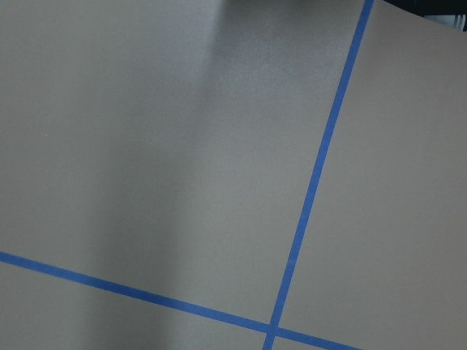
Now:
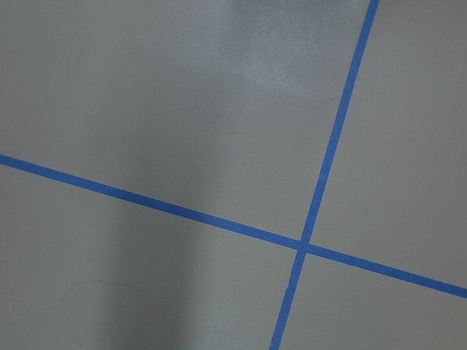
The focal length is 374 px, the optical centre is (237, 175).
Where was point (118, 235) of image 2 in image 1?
[92, 322]
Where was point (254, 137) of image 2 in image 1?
[225, 224]
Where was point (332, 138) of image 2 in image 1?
[300, 225]
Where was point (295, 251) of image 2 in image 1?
[264, 335]
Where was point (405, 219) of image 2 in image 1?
[369, 302]
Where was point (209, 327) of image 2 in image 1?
out of view
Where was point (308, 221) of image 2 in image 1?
[277, 305]
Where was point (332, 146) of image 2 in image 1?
[300, 232]
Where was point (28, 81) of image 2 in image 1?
[2, 171]
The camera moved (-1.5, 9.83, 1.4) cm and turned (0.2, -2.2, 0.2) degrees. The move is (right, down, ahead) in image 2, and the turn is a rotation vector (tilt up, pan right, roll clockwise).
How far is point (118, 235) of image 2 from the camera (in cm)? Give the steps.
Match in image 1: (92, 322)
Lens distortion: small
Without the rotation = (92, 322) rotated by (-0.2, 2.2, -0.2) degrees = (109, 322)
Shift in y = 322 - 235 = 87 px
Pixels from centre = 322 - 175 = 147 px
Depth = (focal length * move down - pixels from centre * move ahead) / shift = (374 * 9.83 - 147 * 1.4) / 87 = (3676.42 - 205.8) / 87 = 3470.62 / 87 = 39.9 cm
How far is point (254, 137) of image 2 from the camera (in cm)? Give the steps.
Match in image 1: (225, 224)
Lens distortion: small
Without the rotation = (225, 224) rotated by (-0.2, 2.2, -0.2) degrees = (240, 225)
Shift in y = 225 - 137 = 88 px
Pixels from centre = 225 - 175 = 50 px
Depth = (focal length * move down - pixels from centre * move ahead) / shift = (374 * 9.83 - 50 * 1.4) / 88 = (3676.42 - 70) / 88 = 3606.42 / 88 = 41.0 cm
